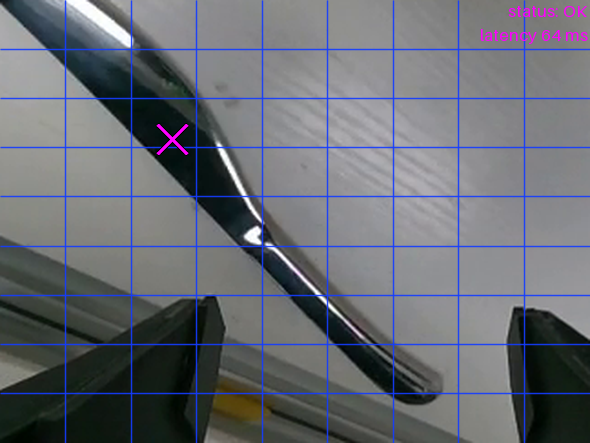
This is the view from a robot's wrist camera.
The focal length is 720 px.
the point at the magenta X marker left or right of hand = left
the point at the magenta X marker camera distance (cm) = 21
